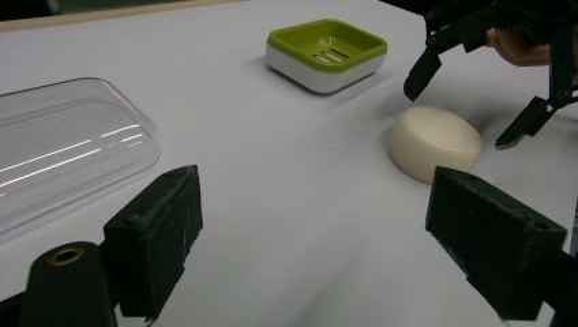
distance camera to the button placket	Not visible.
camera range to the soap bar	0.22 m.
